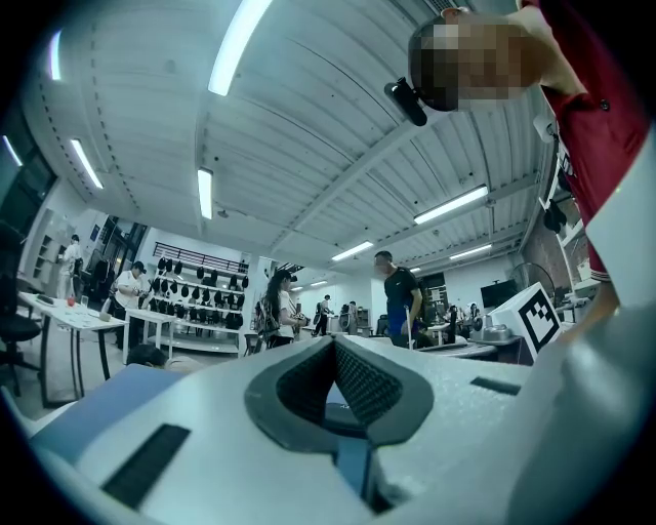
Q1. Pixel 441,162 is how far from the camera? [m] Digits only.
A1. 1.66

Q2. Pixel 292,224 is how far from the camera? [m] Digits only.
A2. 3.24

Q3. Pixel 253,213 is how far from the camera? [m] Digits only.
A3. 2.91

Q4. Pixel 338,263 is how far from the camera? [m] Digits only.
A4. 5.04

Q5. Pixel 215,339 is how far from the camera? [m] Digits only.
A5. 3.09

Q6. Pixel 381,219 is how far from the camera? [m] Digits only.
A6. 3.05

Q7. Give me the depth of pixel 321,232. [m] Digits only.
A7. 3.56

